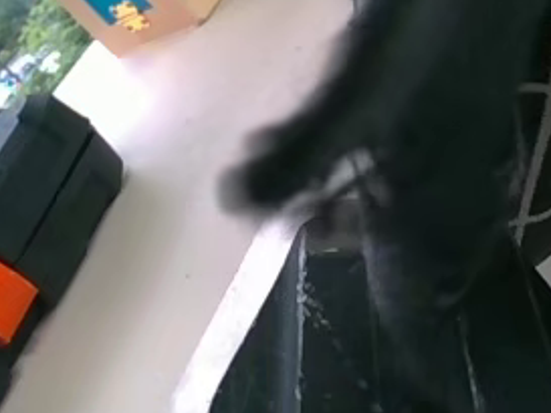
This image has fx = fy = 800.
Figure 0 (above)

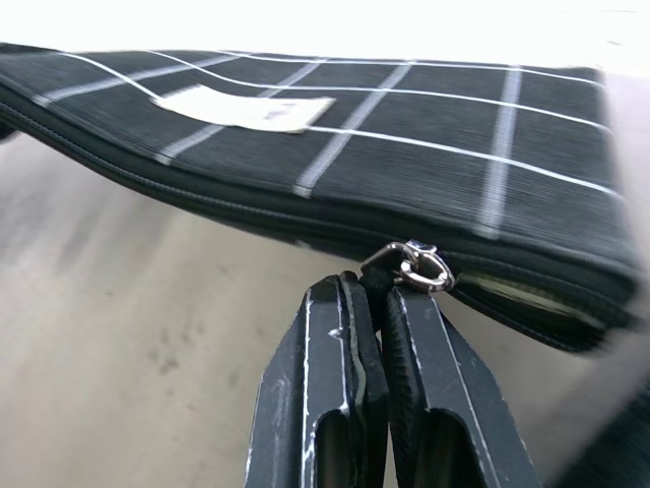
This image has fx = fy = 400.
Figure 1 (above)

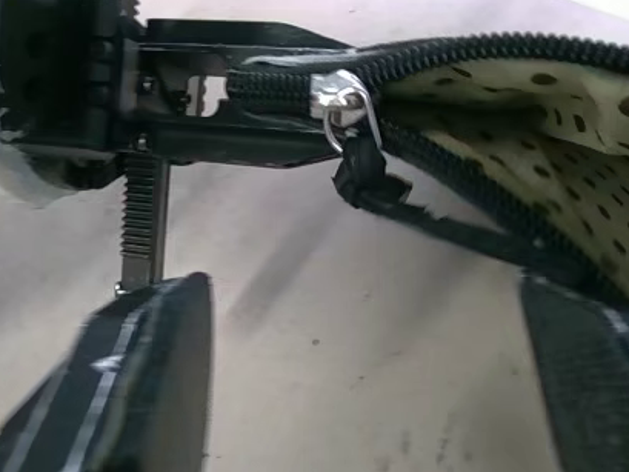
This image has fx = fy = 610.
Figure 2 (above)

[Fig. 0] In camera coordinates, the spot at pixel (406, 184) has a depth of 70 millimetres.
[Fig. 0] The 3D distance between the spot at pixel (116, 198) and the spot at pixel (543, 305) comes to 326 millimetres.
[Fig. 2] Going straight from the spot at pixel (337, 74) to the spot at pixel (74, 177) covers 74 millimetres.
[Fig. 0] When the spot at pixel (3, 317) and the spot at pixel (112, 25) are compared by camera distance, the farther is the spot at pixel (112, 25).
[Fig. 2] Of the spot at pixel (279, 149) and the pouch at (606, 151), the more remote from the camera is the spot at pixel (279, 149).
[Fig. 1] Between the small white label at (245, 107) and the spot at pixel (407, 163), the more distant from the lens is the small white label at (245, 107).
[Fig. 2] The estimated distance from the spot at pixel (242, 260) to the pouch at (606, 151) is 123 millimetres.
